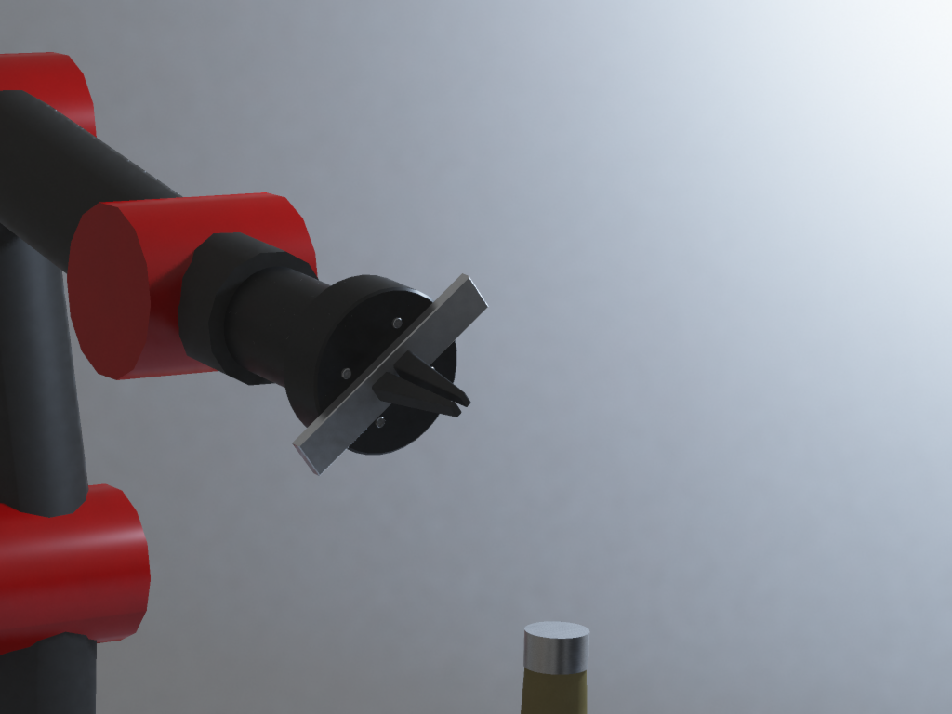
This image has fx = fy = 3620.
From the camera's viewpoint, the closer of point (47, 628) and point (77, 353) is point (47, 628).
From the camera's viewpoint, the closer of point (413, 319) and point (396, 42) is point (413, 319).
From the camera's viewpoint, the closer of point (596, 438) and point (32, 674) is point (32, 674).
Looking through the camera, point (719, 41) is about 2.19m away.
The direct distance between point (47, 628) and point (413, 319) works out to 0.39m.
